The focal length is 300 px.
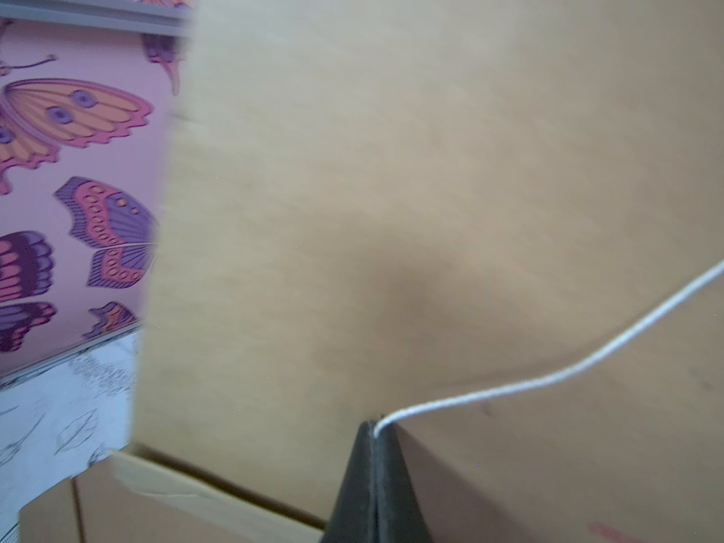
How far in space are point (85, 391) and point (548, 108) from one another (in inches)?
21.75

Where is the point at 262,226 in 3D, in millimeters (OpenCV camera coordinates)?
(-25, -11, 78)

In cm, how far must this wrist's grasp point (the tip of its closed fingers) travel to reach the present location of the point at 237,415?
4.4

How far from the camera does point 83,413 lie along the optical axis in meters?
0.388

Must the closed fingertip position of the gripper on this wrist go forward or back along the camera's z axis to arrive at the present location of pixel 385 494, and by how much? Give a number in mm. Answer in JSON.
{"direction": "back", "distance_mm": 28}

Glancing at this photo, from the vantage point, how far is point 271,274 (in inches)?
3.22

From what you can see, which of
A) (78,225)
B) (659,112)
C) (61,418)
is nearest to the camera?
(659,112)

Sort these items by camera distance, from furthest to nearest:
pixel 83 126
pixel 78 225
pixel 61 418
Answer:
pixel 78 225, pixel 83 126, pixel 61 418

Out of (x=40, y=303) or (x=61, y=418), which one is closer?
(x=61, y=418)

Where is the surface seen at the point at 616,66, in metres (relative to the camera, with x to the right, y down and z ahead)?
(0.051, -0.038, 0.057)

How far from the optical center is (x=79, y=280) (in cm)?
48.1

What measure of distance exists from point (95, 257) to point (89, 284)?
0.045 m

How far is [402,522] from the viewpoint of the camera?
0.061 m

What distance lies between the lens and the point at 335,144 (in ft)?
0.228

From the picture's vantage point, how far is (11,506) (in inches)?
12.36

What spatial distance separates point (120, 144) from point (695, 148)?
22.83 inches

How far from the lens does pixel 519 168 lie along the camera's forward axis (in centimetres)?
6.6

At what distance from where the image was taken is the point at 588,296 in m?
0.071

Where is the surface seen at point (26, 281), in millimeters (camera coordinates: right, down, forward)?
(-459, 12, 440)

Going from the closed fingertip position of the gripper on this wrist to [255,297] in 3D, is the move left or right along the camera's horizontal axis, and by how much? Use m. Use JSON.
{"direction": "left", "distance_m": 0.034}

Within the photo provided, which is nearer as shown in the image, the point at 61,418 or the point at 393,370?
the point at 393,370

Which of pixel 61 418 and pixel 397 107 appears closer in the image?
pixel 397 107

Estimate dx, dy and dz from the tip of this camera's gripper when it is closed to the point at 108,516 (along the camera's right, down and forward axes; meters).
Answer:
(-0.246, 0.170, 0.210)

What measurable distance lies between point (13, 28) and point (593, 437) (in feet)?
1.920

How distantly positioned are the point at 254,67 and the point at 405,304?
2.41 inches

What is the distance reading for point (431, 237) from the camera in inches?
2.87

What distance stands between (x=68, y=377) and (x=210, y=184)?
0.514 m
